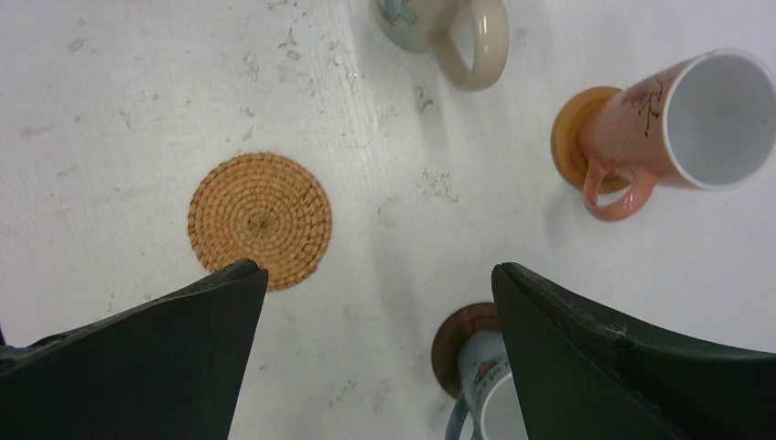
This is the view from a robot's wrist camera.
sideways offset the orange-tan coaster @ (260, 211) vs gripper 0.092 m to the left
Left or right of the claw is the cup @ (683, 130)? right
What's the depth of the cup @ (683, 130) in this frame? 0.264 m
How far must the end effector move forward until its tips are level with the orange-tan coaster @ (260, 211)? 0.119 m
